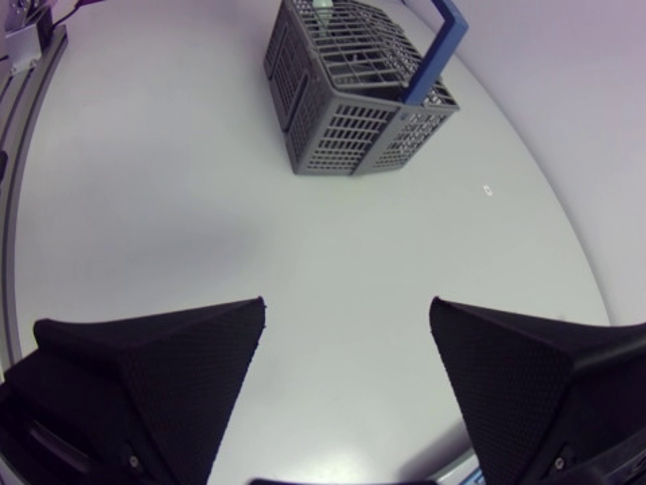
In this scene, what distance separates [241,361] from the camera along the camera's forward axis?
91 mm

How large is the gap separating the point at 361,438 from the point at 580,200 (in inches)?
25.11

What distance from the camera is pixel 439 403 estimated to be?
0.260 meters

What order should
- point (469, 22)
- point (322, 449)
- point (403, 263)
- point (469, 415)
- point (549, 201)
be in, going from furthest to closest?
point (469, 22), point (549, 201), point (403, 263), point (322, 449), point (469, 415)

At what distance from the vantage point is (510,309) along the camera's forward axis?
0.340 m

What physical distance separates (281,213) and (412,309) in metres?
0.161

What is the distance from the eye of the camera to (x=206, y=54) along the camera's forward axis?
0.352m

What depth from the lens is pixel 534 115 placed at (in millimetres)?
530

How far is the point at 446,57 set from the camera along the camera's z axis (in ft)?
0.631

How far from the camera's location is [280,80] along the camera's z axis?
309 mm

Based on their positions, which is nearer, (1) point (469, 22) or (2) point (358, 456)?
(2) point (358, 456)

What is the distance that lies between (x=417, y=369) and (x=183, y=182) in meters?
0.288

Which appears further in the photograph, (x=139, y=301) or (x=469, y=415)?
(x=139, y=301)

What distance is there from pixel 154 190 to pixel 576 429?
31.5 cm

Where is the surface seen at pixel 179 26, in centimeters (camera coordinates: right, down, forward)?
(-24.3, -34.2, 36.4)

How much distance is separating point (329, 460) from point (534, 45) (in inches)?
32.46

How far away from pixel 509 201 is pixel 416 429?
383mm

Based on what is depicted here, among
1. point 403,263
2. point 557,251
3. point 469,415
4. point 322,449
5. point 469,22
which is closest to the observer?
point 469,415

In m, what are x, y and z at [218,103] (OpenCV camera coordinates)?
(-0.127, -0.163, 0.323)

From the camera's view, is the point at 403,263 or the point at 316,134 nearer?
the point at 316,134

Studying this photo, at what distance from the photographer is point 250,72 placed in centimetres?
36.2

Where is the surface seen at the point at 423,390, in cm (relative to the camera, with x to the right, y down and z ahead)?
(9.4, 14.5, 26.1)

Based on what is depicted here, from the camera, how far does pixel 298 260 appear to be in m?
0.278
